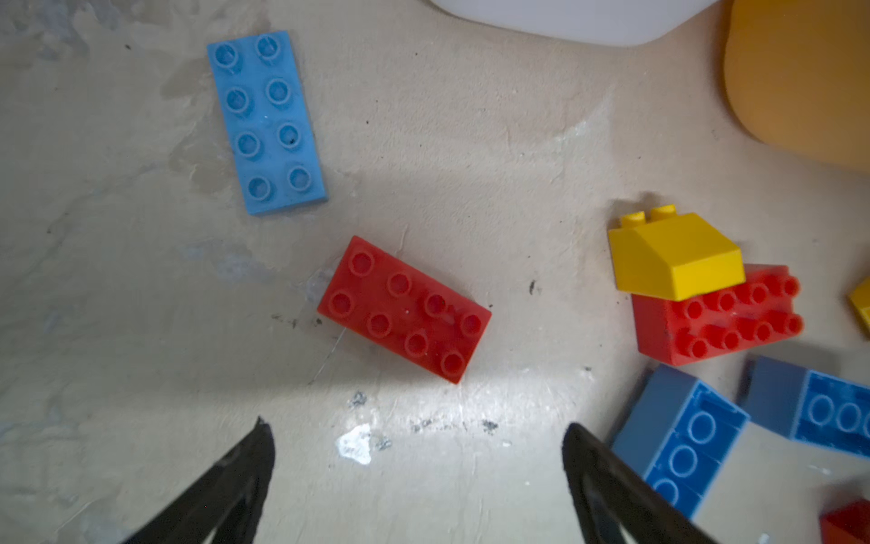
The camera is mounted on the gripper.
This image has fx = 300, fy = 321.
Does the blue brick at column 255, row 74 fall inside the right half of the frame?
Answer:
no
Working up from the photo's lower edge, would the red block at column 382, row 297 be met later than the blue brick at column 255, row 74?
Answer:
no
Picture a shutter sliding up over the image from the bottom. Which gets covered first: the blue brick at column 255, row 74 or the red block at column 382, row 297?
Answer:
the red block
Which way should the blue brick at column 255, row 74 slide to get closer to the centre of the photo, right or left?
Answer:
right
